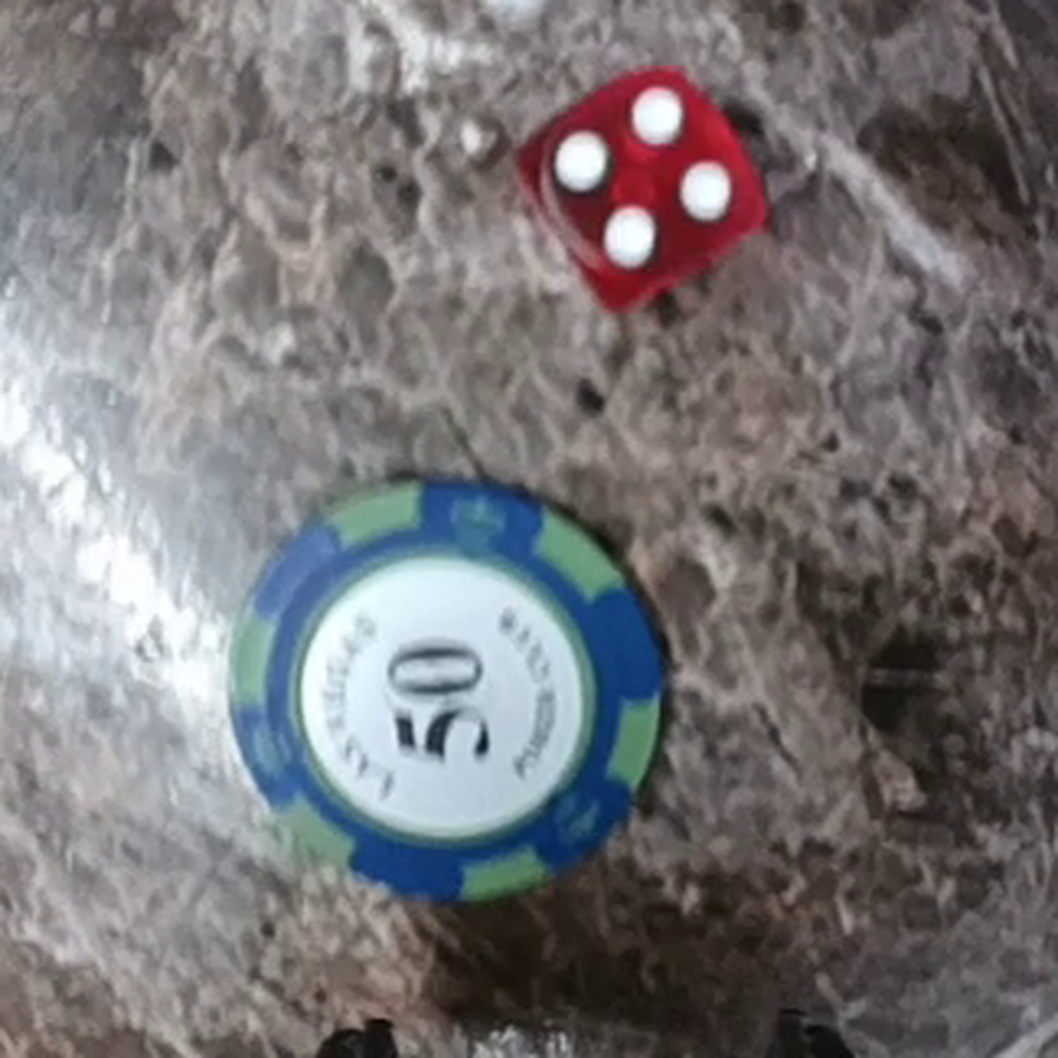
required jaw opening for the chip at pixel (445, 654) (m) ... 0.040
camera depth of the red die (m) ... 0.082
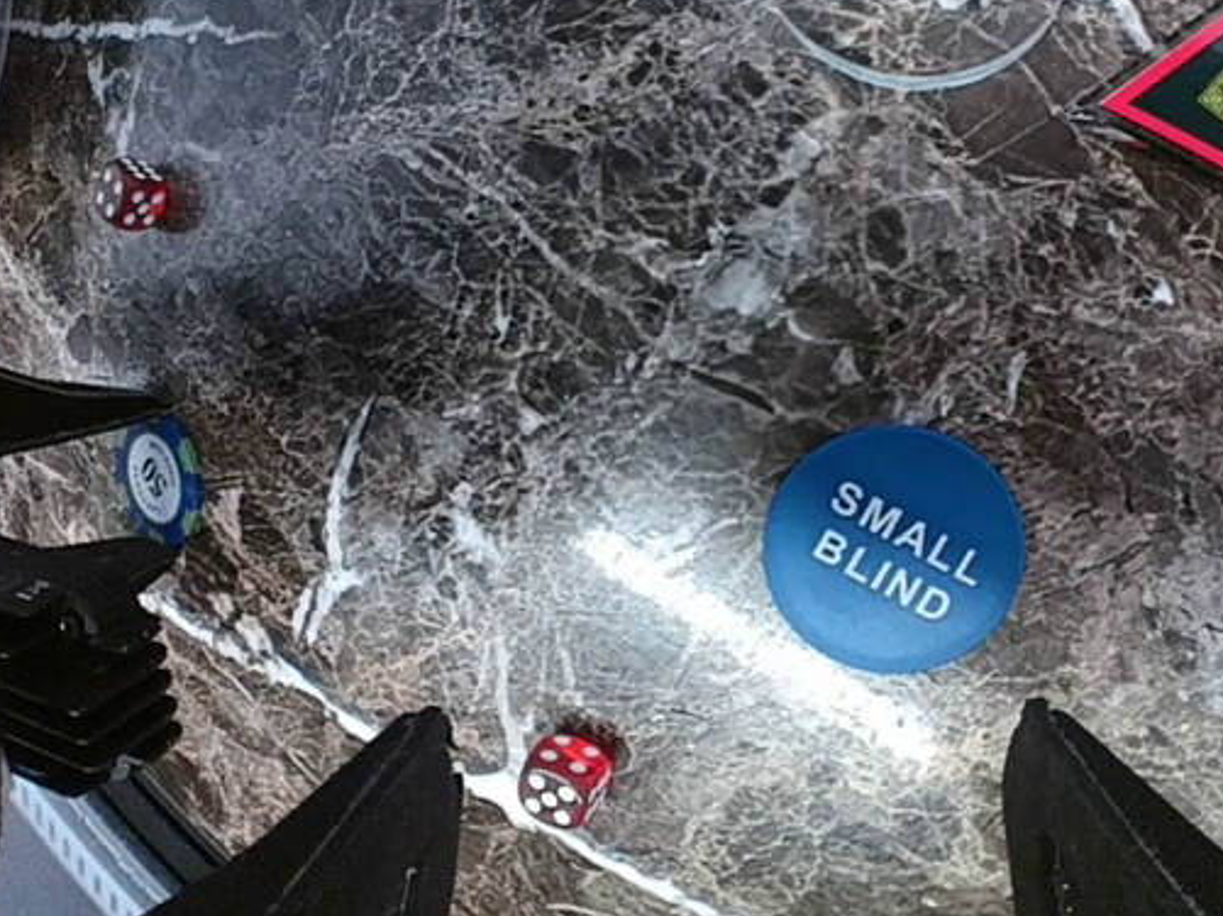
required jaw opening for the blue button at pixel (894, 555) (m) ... 0.048
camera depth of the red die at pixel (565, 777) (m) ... 0.156
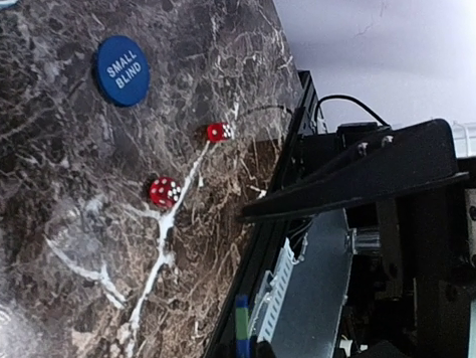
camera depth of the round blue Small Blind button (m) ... 0.211
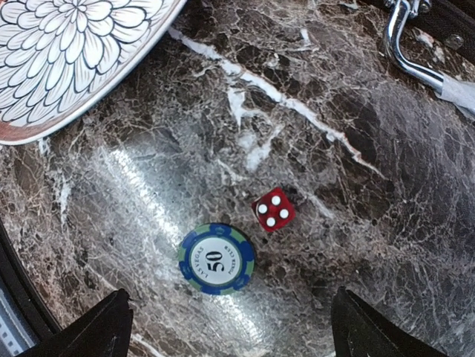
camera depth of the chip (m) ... 0.126
